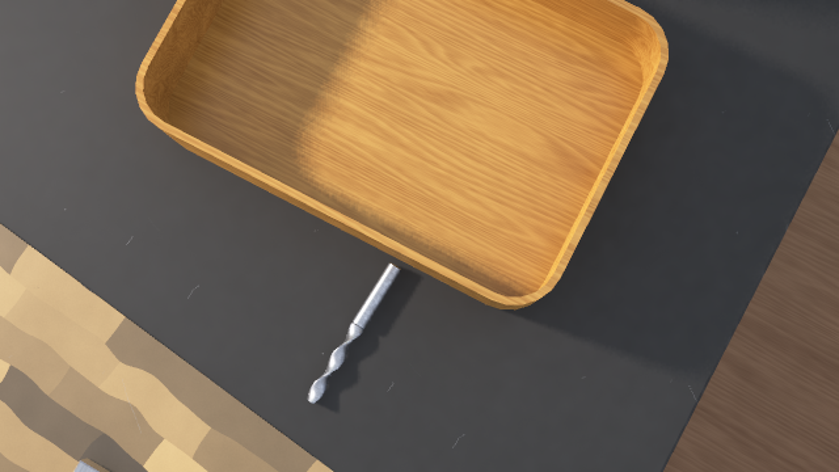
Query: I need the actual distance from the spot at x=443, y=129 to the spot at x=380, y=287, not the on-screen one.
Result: 4.1 inches
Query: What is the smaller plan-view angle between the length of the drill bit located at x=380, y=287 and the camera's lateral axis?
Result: 58 deg
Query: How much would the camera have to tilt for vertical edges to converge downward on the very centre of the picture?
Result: 7 deg
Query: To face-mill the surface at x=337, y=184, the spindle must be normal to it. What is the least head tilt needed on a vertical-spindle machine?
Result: 0 deg
